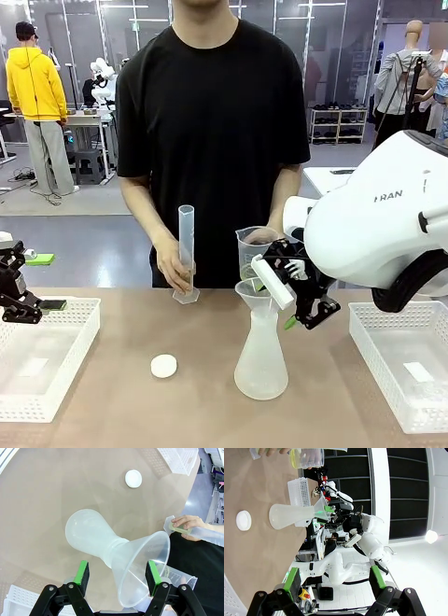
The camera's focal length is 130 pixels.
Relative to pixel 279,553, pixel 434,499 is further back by 3609 millimetres.
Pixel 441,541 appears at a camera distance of 4089 millimetres.
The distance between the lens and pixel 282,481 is 553 millimetres.
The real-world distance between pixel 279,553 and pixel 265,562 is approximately 122 millimetres.
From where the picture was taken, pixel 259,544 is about 349 millimetres away.
